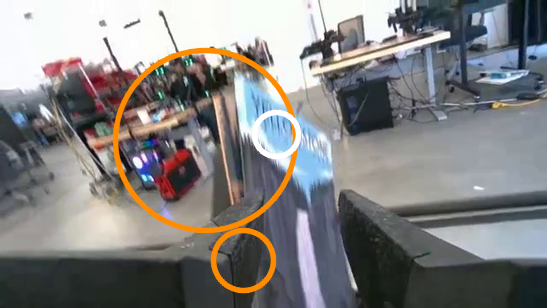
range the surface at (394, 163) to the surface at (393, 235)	245 centimetres
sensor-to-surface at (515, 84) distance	281 centimetres
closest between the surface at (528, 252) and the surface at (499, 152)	the surface at (528, 252)
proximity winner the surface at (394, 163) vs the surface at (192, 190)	the surface at (394, 163)
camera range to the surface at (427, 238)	7 centimetres
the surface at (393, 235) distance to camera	7 centimetres
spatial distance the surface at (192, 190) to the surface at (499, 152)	285 centimetres
